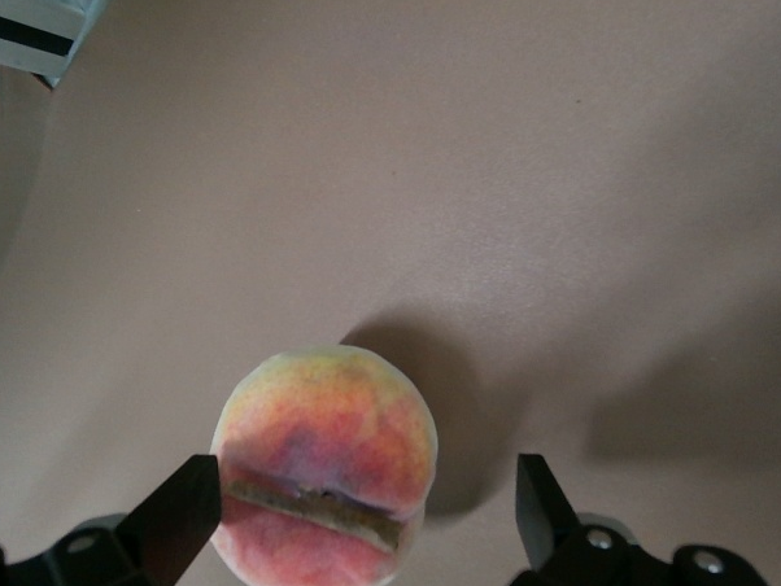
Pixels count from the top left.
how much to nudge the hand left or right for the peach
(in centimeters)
1.2 cm to the left
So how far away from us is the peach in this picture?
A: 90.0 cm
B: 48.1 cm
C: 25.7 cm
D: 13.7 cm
D
